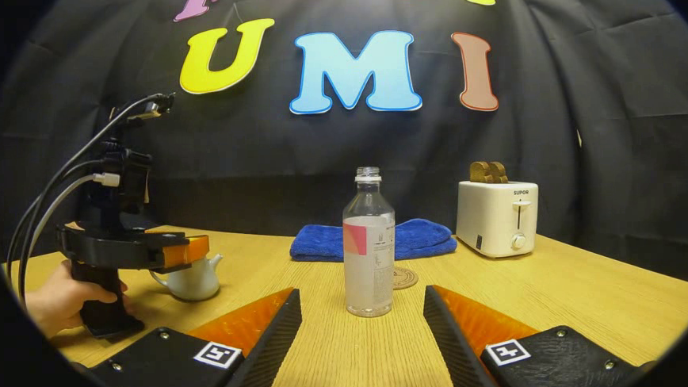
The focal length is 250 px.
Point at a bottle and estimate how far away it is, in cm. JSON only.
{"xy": [368, 248], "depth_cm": 25.0}
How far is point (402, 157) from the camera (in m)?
0.657
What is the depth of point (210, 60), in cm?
59.4
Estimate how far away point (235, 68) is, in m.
0.592
